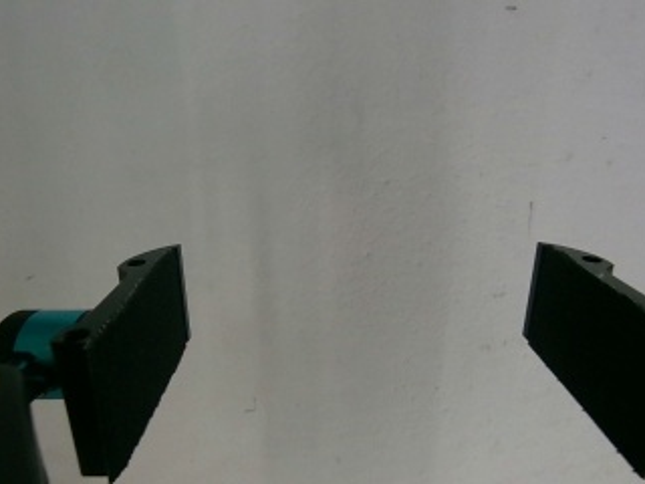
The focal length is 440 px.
Please determine how far apart the spot at pixel (186, 144) and the point at pixel (347, 182) are. In inches, please. Roughly is fine. Spell it out.
three inches
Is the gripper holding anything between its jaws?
No, the jaws are open and there is nothing between them.
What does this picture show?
It shows two black gripper jaws spread apart in front of a plain, light grey surface, with a teal and black part at the left edge.
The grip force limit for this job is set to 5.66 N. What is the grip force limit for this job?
5.66 N
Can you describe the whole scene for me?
A plain, pale grey surface with faint marks and soft shadows fills the view. Two dark gripper jaws reach in from the left and right sides. A black and teal rounded part is partly visible at the left edge.
Guess how far the point at pixel (347, 182) is from the lens. In inches, please. Roughly is fine. Spell it out.
seven inches
